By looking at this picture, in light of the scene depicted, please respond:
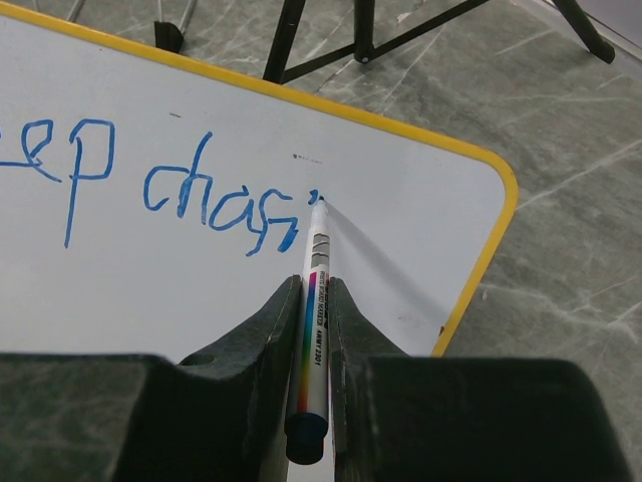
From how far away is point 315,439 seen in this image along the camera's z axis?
8.8 cm

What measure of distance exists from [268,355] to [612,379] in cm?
33.2

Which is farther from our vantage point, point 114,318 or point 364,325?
point 114,318

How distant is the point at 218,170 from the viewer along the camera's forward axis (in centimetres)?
20.7

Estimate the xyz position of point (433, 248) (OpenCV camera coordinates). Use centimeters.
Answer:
(5.6, 0.5, 21.0)

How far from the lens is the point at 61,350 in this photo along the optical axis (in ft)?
0.86

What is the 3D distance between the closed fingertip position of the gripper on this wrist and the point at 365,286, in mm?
78

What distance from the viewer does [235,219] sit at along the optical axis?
21.6 cm

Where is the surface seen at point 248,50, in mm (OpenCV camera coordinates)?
(-89, -210, 436)

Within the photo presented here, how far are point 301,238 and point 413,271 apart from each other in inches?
2.51

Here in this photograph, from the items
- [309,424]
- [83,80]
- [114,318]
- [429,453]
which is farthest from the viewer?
[114,318]

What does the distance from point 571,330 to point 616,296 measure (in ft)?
0.16

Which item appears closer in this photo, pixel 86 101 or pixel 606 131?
pixel 86 101

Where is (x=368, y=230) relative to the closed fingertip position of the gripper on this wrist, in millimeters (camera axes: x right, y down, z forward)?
(26, -23, 61)

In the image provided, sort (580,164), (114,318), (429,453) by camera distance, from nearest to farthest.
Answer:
(429,453), (114,318), (580,164)

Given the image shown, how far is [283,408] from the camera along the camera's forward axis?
0.317ft

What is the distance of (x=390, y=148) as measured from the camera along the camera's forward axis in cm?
19.4

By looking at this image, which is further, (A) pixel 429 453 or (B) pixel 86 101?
(B) pixel 86 101

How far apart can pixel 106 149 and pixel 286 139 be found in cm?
9.8

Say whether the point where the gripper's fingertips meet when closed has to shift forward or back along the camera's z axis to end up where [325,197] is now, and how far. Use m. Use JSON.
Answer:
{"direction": "forward", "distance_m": 0.057}

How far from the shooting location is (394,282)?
8.62 inches

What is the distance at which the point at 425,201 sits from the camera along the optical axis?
201 millimetres

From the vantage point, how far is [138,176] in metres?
0.21

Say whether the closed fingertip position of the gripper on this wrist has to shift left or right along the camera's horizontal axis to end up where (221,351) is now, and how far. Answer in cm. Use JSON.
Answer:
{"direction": "left", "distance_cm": 1.7}

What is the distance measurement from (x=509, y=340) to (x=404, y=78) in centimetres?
26.9

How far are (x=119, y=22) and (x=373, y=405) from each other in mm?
576

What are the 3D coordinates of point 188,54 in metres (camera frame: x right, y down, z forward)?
(-0.159, -0.210, 0.444)
